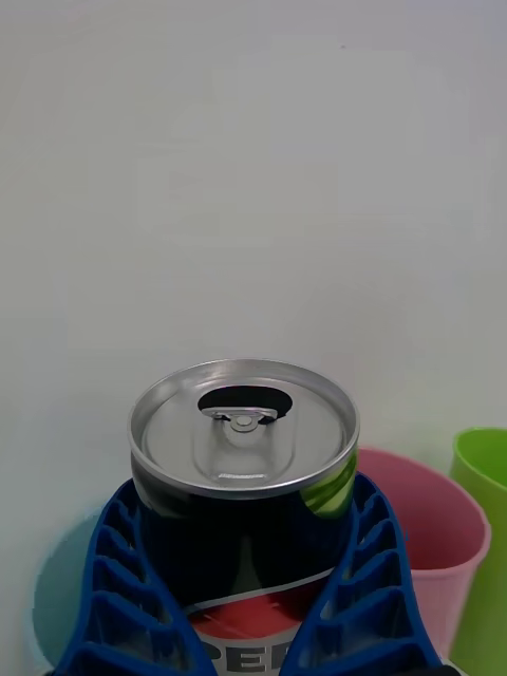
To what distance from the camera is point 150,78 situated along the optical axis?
0.939 feet

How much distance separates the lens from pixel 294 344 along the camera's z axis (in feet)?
1.242

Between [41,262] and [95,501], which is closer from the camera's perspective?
[41,262]

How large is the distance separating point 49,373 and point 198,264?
134 mm

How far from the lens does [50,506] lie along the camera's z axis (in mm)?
313

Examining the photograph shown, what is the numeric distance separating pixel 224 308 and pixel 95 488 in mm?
175

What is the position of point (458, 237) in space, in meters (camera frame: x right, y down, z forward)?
(0.222, -0.111, 0.443)

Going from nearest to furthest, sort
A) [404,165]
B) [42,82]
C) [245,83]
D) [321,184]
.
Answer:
1. [42,82]
2. [245,83]
3. [321,184]
4. [404,165]

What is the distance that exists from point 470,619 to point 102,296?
483 mm

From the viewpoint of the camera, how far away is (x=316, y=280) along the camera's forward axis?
373 mm

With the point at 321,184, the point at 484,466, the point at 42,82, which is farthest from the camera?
the point at 484,466

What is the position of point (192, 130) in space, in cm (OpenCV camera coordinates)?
(-4.3, -15.4, 30.3)

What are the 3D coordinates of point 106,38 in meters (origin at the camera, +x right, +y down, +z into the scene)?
(-0.097, -0.200, 0.272)

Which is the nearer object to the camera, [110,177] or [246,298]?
[110,177]

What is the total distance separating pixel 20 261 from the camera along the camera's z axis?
10.73 inches

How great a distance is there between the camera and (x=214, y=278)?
32.9 centimetres

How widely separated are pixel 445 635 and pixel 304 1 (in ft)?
1.671

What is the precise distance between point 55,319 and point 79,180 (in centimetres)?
9.6

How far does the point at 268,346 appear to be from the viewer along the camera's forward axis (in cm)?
36.6

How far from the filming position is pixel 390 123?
1.215 ft

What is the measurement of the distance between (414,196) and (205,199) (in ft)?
0.705

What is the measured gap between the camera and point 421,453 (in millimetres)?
509

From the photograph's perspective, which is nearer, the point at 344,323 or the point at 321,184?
the point at 321,184
